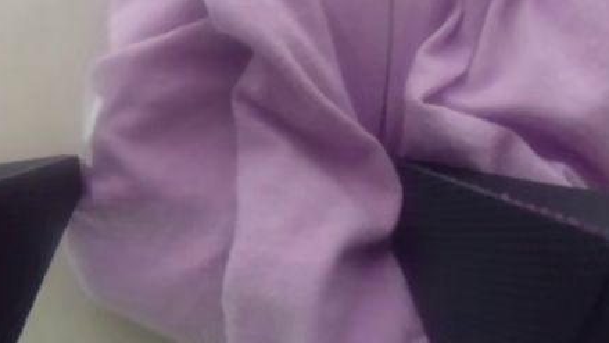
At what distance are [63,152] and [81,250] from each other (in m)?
0.026

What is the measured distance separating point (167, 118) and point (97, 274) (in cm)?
3.8

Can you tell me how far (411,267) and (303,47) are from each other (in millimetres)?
51

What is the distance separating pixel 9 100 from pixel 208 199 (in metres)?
0.061

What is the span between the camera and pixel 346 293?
97 millimetres

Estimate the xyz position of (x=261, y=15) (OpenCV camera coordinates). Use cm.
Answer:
(-0.8, -2.9, 8.7)

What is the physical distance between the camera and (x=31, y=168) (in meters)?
0.078

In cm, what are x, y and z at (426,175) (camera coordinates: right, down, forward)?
(2.3, 0.2, 8.9)

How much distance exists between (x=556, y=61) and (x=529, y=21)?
0.038 ft

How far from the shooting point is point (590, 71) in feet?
0.291

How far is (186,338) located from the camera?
0.322ft

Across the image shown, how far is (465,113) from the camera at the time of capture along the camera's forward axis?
94 millimetres

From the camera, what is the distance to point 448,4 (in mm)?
95

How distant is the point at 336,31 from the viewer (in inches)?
3.70

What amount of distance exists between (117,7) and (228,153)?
0.134 feet

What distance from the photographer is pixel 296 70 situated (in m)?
0.089

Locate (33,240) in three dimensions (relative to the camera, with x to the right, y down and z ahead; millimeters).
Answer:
(-50, 16, 80)

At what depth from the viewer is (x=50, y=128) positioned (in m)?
0.106
